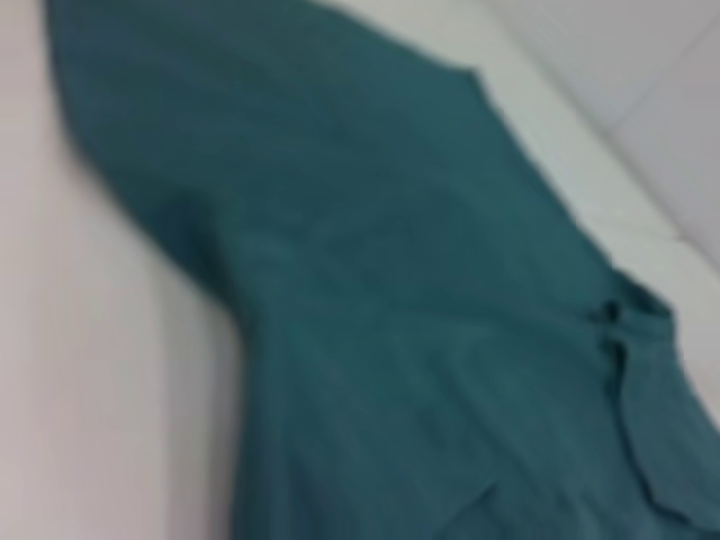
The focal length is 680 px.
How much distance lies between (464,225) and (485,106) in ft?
0.942

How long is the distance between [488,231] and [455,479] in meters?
0.267

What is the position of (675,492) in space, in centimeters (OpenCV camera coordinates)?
(20.8, 14.1, 44.5)

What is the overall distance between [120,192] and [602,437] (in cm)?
32.7

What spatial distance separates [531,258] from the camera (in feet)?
1.861

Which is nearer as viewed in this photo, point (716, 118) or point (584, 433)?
point (584, 433)

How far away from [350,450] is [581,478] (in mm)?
169

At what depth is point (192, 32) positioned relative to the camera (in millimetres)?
490

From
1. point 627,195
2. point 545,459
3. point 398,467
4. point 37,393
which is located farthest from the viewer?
point 627,195

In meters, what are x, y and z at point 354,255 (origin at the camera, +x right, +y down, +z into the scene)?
(0.002, -0.011, 0.414)

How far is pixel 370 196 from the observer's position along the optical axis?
479mm

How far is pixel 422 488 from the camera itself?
0.313 metres

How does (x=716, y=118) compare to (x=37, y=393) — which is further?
(x=716, y=118)

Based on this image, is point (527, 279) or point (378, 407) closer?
point (378, 407)

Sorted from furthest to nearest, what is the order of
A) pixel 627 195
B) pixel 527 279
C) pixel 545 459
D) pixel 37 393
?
pixel 627 195
pixel 527 279
pixel 545 459
pixel 37 393

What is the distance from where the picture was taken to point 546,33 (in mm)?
1094

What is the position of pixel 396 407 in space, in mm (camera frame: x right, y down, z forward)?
(22, 67, 343)

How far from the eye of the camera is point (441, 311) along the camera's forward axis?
43.0 centimetres

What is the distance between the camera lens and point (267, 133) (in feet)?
1.493

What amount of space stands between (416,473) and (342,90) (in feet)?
1.170

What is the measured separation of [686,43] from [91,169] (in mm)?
850

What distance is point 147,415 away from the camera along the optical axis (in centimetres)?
26.4

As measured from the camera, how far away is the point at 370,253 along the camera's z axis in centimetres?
42.7
